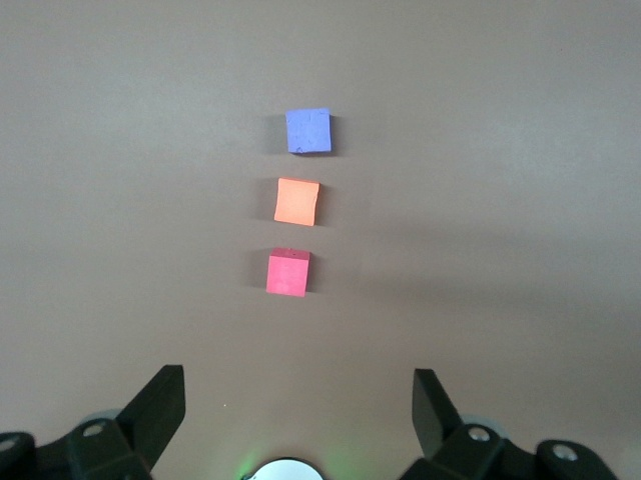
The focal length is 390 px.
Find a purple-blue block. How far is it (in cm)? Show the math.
Location: (307, 125)
Edge pixels: (307, 109), (309, 152)
Apparent size = sqrt((309 - 307)**2 + (152 - 109)**2) = 43 px
Real size ~ 6.1 cm
Distance from the camera = focal length * real size / apparent size = 390 * 6.1 / 43 = 55.3 cm
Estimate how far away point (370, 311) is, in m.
0.669
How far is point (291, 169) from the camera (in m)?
0.621
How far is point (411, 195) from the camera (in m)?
0.630
